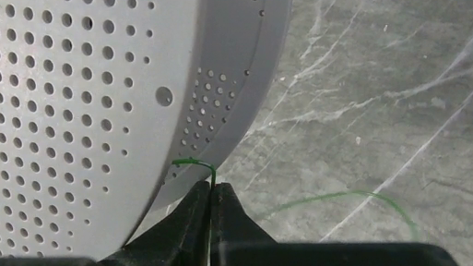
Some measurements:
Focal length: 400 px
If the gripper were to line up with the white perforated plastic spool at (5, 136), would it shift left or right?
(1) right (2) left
(2)

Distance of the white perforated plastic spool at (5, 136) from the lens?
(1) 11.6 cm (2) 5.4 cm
(1)

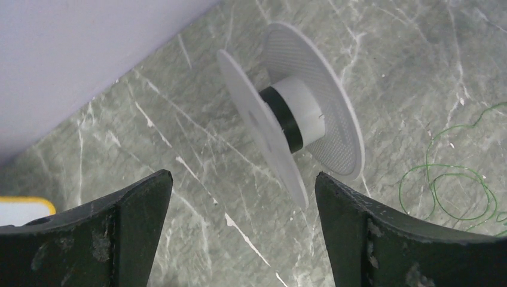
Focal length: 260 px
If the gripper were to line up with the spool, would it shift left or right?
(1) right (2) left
(1)

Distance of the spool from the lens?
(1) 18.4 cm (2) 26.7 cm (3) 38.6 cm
(2)

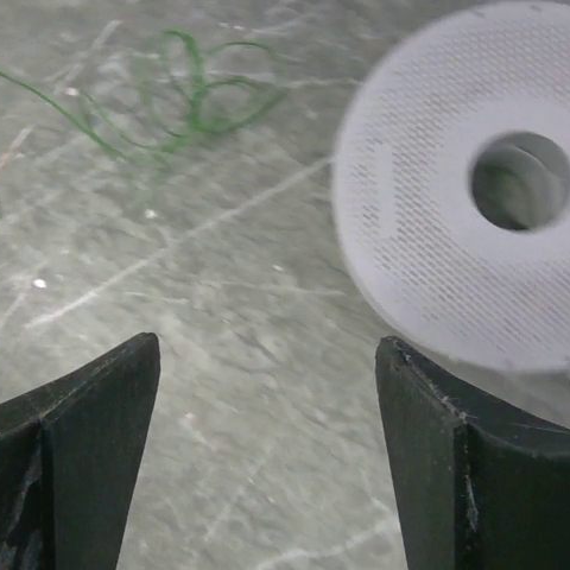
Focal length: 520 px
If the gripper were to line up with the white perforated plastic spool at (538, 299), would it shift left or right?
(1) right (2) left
(1)

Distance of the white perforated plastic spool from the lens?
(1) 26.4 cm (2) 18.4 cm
(1)

